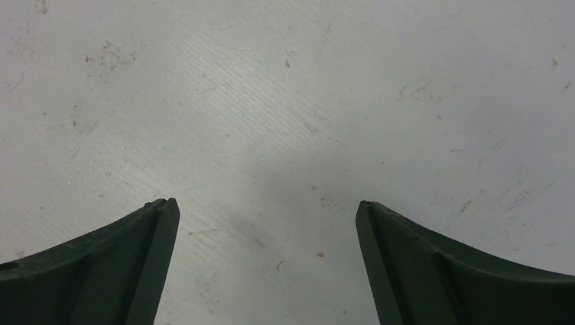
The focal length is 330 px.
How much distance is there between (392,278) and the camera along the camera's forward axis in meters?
0.109

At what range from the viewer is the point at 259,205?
229 mm

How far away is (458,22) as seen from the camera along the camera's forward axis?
0.224 metres

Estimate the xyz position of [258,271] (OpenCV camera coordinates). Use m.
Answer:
(-0.021, 0.076, 0.229)

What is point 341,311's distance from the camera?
0.747 feet

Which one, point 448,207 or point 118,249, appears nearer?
point 118,249

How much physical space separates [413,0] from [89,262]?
0.238 metres

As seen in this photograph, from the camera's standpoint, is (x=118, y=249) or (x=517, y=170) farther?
(x=517, y=170)

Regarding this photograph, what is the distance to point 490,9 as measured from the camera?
223 millimetres

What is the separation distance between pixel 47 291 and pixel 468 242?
236 mm

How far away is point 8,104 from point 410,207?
0.297 m

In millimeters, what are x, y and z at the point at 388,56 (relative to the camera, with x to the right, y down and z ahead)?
(68, -71, 225)

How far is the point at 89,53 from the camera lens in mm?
231

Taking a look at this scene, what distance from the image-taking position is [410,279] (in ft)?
0.315

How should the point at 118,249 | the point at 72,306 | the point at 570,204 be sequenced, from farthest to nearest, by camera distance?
1. the point at 570,204
2. the point at 118,249
3. the point at 72,306

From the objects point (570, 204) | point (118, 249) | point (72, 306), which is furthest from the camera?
point (570, 204)

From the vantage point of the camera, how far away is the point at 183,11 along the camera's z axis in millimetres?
229

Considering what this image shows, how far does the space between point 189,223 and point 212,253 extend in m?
0.027

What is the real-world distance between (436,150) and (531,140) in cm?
6.1

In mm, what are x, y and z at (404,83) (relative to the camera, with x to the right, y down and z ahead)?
(78, -53, 225)

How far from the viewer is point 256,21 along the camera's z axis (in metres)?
0.228

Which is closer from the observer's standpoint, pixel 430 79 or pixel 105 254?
pixel 105 254

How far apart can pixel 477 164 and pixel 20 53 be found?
33.2 cm
